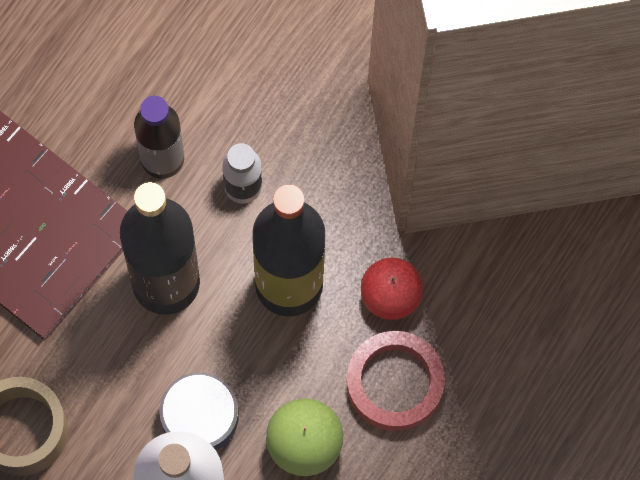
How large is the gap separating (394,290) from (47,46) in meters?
0.50

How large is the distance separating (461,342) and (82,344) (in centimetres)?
41.9

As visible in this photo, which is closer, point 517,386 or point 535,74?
point 535,74

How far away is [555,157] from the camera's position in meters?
2.36

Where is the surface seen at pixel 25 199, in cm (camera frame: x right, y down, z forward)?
(-33.0, -4.5, 251.3)

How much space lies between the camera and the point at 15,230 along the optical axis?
2502 mm

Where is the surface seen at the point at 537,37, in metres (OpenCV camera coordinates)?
(0.195, -0.182, 2.016)

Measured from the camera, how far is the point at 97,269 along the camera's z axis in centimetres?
249.0

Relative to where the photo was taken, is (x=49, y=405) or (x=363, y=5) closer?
(x=49, y=405)

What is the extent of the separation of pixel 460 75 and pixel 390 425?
0.51 m

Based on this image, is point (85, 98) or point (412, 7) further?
point (85, 98)

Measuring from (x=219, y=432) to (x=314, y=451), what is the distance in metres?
0.11

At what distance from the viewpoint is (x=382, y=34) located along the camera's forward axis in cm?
233.5

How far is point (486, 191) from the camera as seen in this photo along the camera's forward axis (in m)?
2.43

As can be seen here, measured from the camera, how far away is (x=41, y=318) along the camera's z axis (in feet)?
8.11

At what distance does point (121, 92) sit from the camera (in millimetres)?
2569

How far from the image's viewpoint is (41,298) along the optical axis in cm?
247.9
